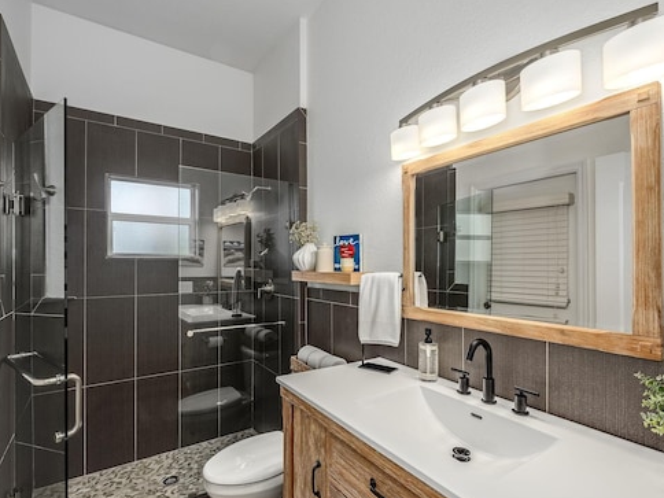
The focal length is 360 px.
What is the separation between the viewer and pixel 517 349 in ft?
3.79

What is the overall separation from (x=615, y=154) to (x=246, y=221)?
1857mm

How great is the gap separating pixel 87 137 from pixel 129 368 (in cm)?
154

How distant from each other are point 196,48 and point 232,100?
42cm

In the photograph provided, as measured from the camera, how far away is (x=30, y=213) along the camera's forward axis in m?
1.64

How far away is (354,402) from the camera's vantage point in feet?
3.92

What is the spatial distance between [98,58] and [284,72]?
1.22m

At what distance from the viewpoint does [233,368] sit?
2293mm

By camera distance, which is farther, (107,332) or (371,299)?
(107,332)

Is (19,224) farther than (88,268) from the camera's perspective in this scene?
No

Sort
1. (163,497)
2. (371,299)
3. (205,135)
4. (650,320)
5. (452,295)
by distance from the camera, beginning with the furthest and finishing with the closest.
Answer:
(205,135) > (163,497) > (371,299) > (452,295) > (650,320)

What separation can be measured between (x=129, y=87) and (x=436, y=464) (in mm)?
2868

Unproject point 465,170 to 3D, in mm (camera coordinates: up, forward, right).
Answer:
(290, 1364, 504)

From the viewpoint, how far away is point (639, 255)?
0.90 m

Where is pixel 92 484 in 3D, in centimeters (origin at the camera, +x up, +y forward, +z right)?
(-145, 216, -147)

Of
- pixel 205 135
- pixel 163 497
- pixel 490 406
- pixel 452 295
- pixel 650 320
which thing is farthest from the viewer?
pixel 205 135

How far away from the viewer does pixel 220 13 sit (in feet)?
7.59

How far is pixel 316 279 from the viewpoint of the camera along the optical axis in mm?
1903

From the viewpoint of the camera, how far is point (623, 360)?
916 mm

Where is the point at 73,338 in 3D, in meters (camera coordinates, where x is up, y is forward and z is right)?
(-0.57, 2.26, -1.63)

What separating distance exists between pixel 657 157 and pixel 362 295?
43.7 inches

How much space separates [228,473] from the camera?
1.62m
